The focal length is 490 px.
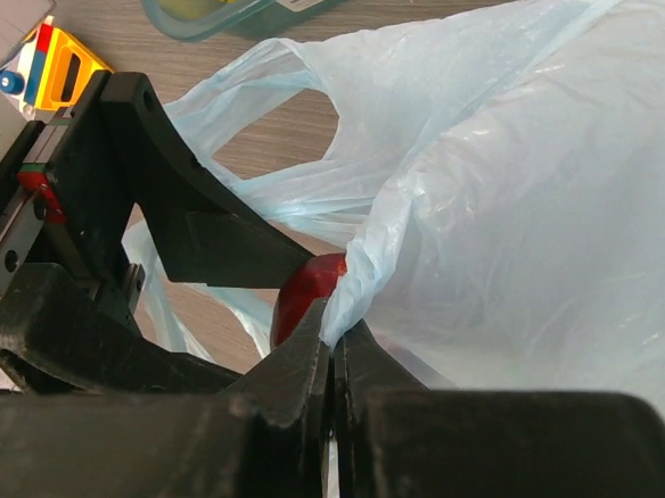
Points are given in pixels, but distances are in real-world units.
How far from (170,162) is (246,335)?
301 millimetres

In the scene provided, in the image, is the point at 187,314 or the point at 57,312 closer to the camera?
the point at 57,312

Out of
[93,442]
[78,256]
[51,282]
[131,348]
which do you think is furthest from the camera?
[78,256]

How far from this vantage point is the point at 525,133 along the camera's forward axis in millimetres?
198

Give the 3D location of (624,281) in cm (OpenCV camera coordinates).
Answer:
(12.4, 1.4, 20.5)

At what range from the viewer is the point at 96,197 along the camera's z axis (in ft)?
0.558

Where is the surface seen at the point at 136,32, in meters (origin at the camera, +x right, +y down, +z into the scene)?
(-0.221, -0.244, 0.558)

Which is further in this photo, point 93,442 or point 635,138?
point 635,138

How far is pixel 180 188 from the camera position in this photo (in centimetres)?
19.6

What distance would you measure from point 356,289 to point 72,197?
0.315 ft

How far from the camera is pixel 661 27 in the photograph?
0.649ft

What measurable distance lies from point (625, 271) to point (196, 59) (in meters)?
0.449

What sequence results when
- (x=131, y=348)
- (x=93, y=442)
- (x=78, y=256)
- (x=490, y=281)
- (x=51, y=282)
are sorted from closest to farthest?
(x=93, y=442) < (x=51, y=282) < (x=131, y=348) < (x=78, y=256) < (x=490, y=281)

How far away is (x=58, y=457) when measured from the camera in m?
0.032

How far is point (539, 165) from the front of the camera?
20.1cm

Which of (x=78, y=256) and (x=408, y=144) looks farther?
(x=408, y=144)

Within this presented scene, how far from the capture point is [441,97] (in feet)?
0.694

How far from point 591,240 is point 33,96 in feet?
2.081

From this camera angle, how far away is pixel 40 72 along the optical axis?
58.9 cm

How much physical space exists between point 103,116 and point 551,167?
0.174 metres

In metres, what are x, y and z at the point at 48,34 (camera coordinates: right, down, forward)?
(-0.332, -0.251, 0.580)

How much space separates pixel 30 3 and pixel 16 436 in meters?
0.109

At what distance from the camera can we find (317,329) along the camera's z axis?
116 millimetres
